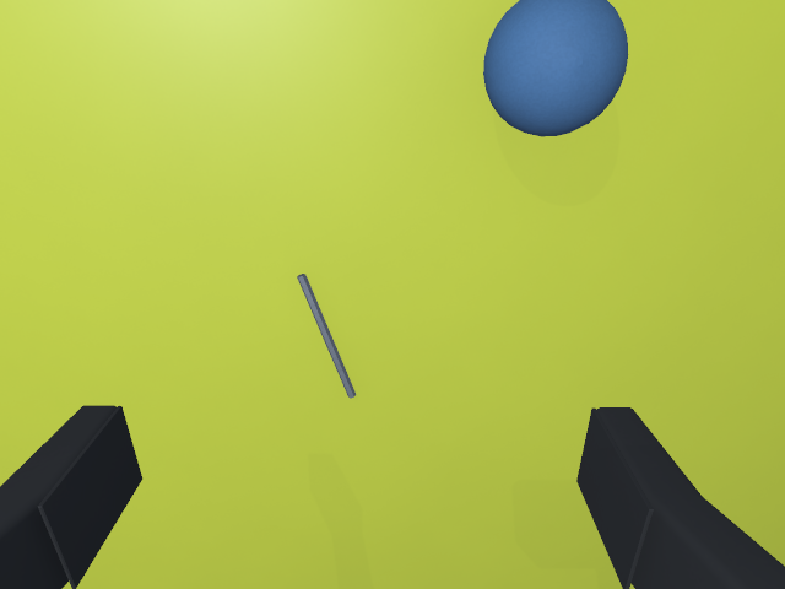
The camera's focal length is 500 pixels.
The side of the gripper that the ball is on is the right.
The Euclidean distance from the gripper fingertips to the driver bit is 8.2 centimeters.
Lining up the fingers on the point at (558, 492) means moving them 8.6 centimeters right and 10.2 centimeters down.
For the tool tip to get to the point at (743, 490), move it 17.5 centimeters right, 10.4 centimeters down and 8.6 centimeters forward.
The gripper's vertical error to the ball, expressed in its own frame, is 8.1 centimeters up.
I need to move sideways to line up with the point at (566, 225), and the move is 7.2 centimeters right.
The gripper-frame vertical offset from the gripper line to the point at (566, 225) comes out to 2.7 centimeters up.
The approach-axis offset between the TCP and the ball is 5.0 centimeters.
